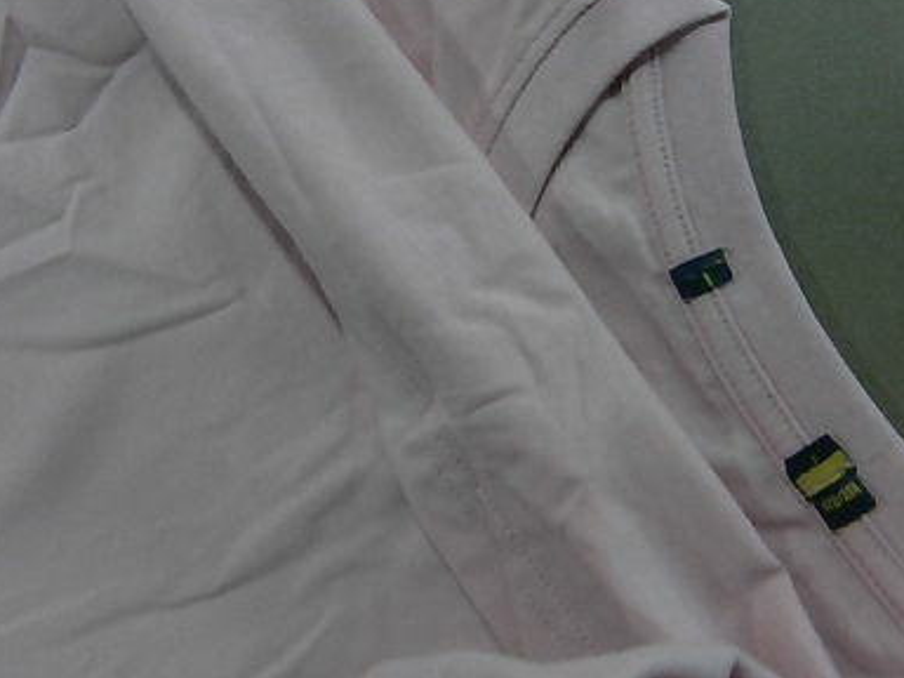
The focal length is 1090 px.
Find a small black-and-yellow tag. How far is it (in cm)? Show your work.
Position in the image: (822, 469)
Edge pixels: (806, 448), (853, 518)
Apparent span = sqrt((853 - 806)^2 + (518 - 448)^2) = 84 px
Physical span: about 1.7 cm
Depth = focal length * physical span / apparent span = 1090 * 1.7 / 84 = 22.1 cm
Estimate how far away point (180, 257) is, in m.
0.274
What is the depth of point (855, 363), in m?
0.232
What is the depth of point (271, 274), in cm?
26.7
